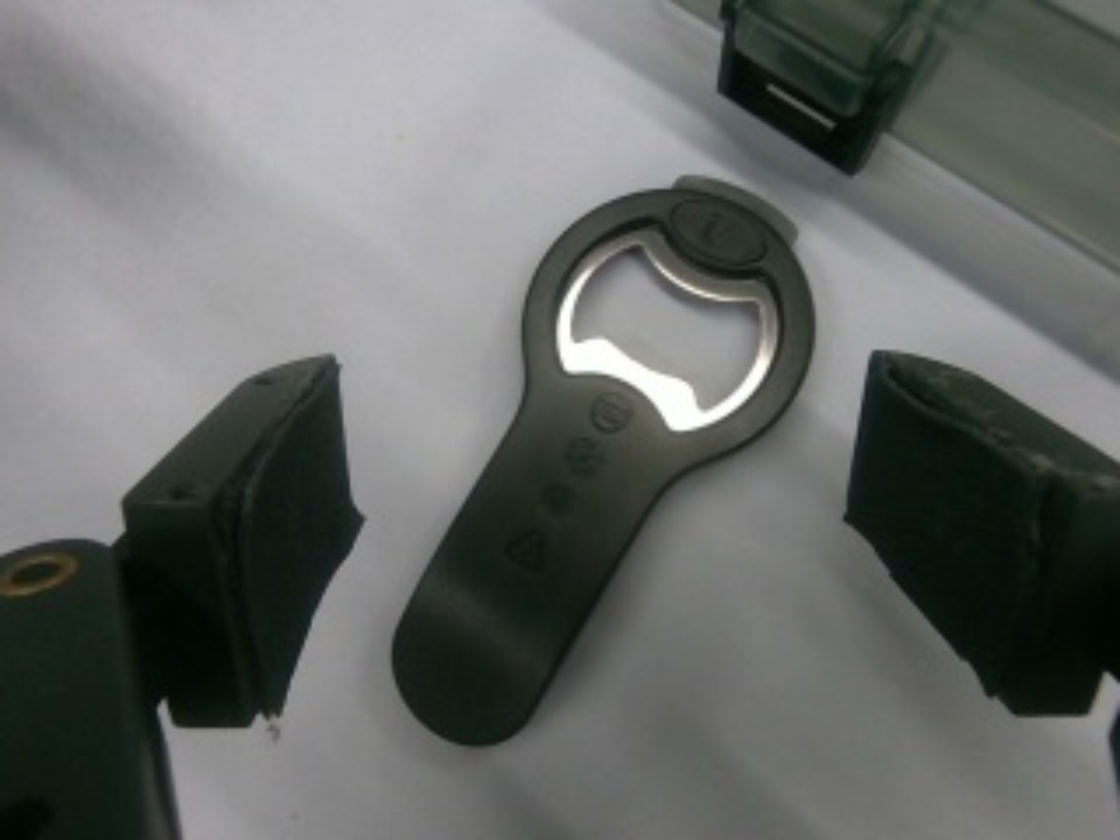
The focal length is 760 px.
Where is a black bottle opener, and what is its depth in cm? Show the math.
Position in the image: (610, 432)
Edge pixels: (393, 661), (767, 208)
Apparent size = sqrt((767 - 393)^2 + (661 - 208)^2) = 587 px
Real size ≈ 9.5 cm
Depth = focal length * real size / apparent size = 760 * 9.5 / 587 = 12.3 cm
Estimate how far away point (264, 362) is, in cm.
14.4
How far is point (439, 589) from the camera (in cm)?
11.8
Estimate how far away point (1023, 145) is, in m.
0.102
